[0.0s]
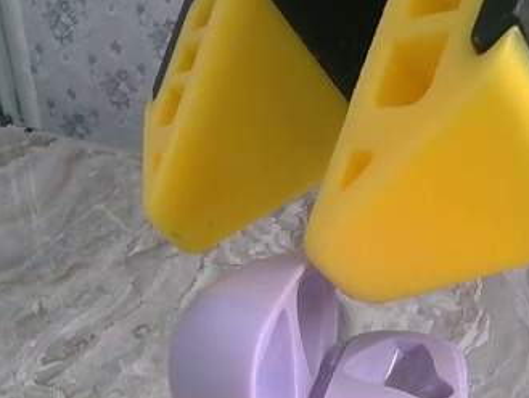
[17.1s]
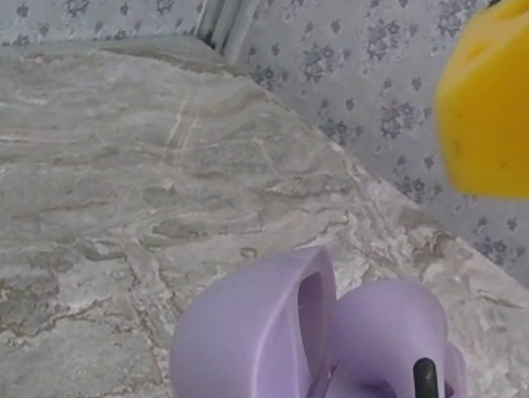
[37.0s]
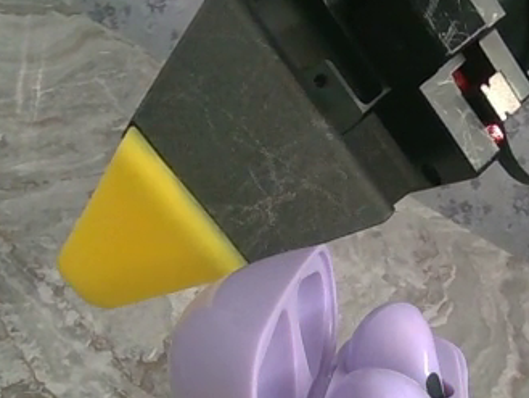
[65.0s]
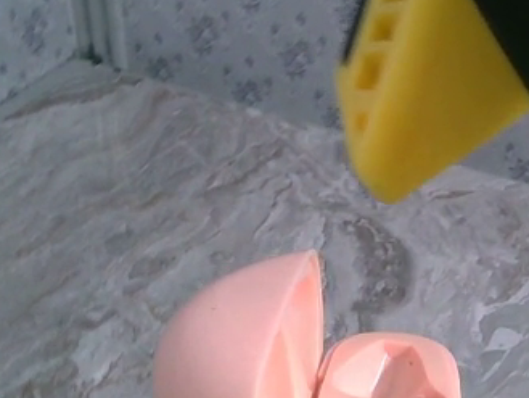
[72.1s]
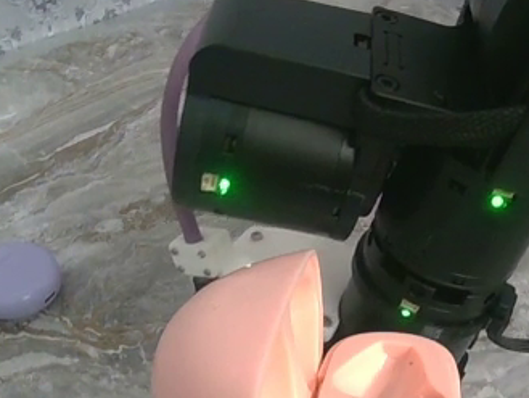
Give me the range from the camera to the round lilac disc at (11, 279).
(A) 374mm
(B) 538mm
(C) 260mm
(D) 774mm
A

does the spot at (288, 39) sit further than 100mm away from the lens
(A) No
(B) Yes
B

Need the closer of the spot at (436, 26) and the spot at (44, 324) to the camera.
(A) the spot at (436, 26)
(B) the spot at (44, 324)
A

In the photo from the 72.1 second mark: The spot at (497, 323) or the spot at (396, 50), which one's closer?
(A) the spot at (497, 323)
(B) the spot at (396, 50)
B

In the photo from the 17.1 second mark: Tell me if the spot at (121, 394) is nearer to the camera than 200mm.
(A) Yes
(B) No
B

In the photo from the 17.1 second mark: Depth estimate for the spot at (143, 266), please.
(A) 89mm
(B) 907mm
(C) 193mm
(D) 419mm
D

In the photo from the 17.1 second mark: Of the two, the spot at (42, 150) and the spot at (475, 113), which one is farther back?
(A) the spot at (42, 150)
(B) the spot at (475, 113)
A

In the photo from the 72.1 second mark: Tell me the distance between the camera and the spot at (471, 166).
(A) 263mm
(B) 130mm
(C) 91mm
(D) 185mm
D

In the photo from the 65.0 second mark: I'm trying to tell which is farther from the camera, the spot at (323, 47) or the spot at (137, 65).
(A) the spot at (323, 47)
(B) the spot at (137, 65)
B

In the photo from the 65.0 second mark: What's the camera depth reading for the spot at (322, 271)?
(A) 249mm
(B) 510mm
B

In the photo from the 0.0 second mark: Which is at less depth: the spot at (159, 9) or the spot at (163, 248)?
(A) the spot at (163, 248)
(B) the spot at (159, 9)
A

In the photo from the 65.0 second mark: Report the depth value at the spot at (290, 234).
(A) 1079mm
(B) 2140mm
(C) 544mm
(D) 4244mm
C

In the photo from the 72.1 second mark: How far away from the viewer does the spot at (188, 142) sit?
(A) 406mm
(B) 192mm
B

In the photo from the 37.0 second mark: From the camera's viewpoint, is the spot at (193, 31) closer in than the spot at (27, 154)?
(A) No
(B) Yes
B

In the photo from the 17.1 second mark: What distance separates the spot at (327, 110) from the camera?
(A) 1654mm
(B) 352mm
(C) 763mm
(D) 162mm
C

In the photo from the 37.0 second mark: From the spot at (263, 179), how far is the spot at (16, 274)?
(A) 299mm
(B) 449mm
A

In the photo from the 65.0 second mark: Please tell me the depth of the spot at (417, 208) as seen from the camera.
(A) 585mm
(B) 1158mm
A

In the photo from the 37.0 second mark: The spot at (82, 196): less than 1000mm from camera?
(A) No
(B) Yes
B

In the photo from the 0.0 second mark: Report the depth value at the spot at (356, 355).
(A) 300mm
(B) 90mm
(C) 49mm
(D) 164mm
B

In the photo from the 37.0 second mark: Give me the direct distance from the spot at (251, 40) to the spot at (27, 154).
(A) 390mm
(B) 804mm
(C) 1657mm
A

